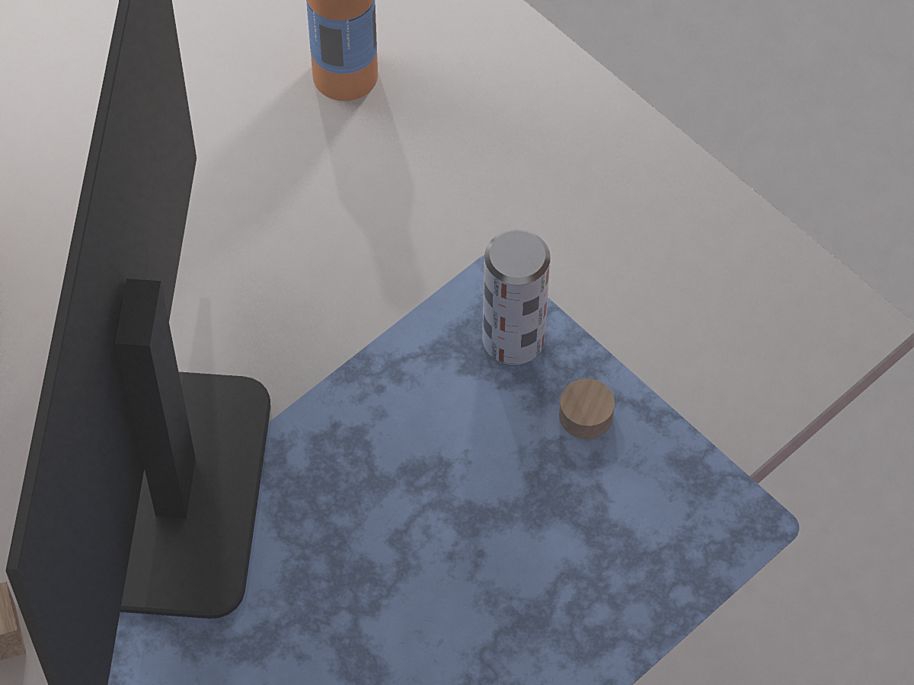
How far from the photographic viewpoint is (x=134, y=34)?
5.421 feet

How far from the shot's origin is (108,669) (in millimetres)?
1726

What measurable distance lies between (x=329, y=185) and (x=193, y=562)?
1.276ft

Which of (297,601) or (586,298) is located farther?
(586,298)

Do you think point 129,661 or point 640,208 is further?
point 640,208

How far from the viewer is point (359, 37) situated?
2.043 m

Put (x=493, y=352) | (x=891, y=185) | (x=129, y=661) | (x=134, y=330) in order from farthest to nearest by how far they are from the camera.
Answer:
(x=891, y=185), (x=493, y=352), (x=129, y=661), (x=134, y=330)

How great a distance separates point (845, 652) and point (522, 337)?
91.5cm

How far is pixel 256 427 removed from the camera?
192.6 centimetres

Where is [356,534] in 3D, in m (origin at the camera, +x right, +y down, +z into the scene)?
(-0.082, 0.156, 1.886)

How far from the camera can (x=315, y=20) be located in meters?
2.030

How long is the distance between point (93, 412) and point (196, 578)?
295 mm

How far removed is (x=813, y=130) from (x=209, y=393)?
1.342m

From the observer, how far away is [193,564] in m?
1.860

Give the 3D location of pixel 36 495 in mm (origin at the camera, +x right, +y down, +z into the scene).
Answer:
(-259, 95, 1436)

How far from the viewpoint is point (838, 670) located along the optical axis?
266.0 centimetres

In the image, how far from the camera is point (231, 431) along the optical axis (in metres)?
1.923
